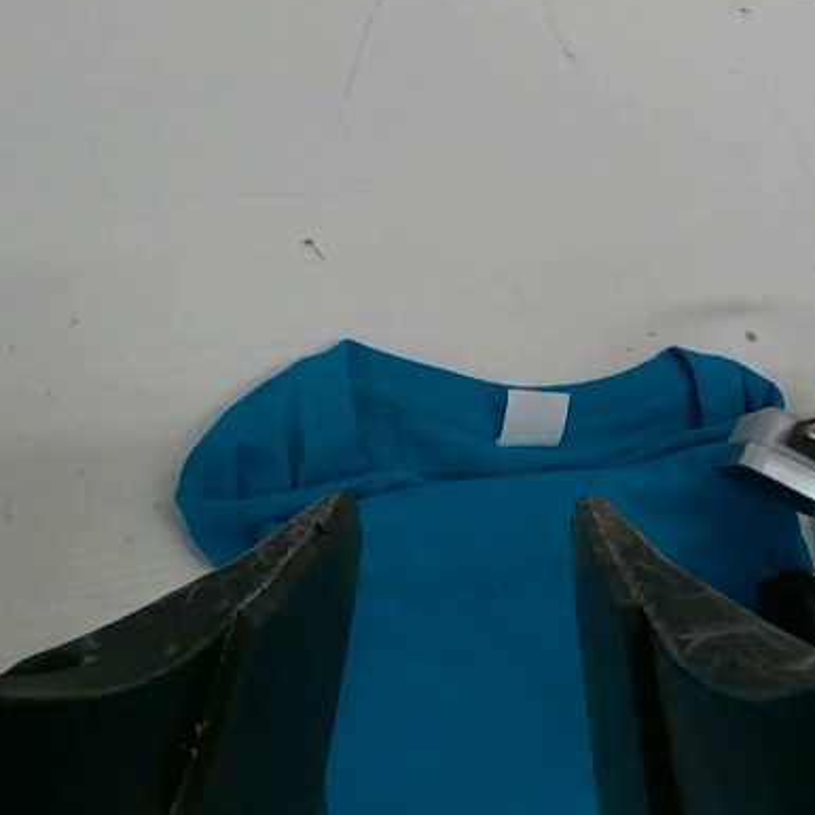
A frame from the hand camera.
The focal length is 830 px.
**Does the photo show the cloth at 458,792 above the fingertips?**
No.

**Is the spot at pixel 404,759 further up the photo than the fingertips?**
No.

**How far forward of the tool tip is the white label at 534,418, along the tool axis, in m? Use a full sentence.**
The remaining forward travel before the fingers are even with the white label at 534,418 is 0.122 m.

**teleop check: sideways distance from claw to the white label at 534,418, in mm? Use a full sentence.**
The side offset from the fingertips to the white label at 534,418 works out to 21 mm right.

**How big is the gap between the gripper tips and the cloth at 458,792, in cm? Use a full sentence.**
Right now, the cloth at 458,792 is 14.1 cm from the gripper tips.

